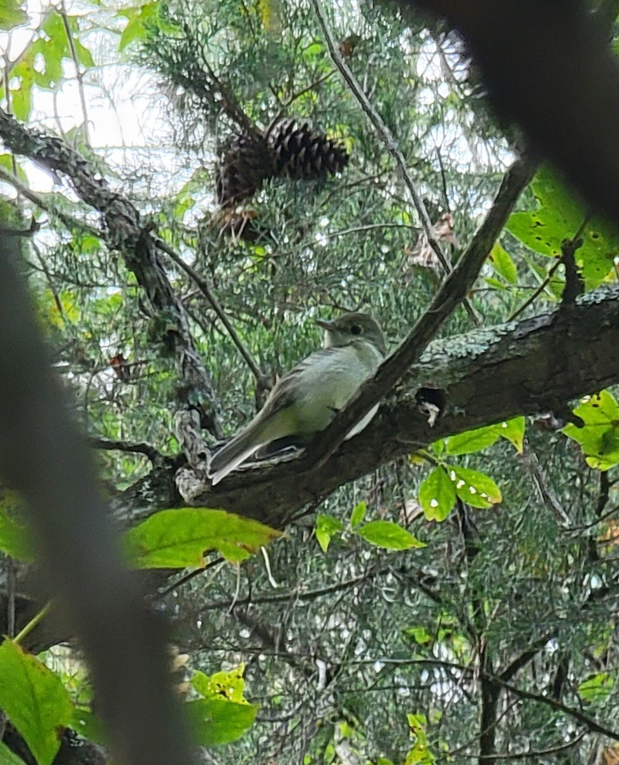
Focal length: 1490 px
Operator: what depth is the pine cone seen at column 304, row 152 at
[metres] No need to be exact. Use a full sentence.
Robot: The pine cone seen at column 304, row 152 appears at a camera distance of 1.02 meters.
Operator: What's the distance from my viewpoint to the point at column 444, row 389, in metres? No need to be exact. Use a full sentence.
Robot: The point at column 444, row 389 has a depth from the camera of 0.85 meters.
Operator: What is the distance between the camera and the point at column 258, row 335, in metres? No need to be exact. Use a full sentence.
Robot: The point at column 258, row 335 is at a depth of 1.05 meters.
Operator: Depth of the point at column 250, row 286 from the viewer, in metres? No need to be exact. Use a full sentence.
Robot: From the viewpoint of this photo, the point at column 250, row 286 is 1.03 meters away.
